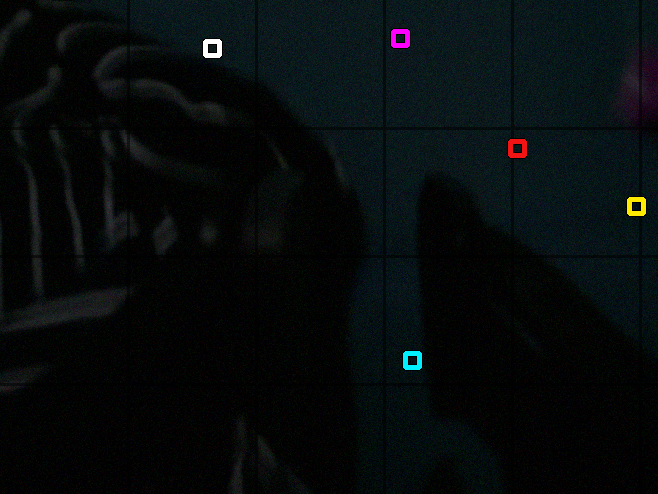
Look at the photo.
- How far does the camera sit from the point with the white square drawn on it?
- 24.3 cm, roughly.
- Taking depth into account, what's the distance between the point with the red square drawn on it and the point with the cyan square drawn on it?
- I'd say 8.6 cm.
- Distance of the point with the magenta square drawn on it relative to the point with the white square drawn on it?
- Looks like 8.0 cm.
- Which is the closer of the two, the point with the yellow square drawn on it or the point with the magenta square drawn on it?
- The point with the yellow square drawn on it, it seems.
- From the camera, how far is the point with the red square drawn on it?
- The point with the red square drawn on it sits about 20.3 cm away.
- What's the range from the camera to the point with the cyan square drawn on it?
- Maybe 21.1 cm.
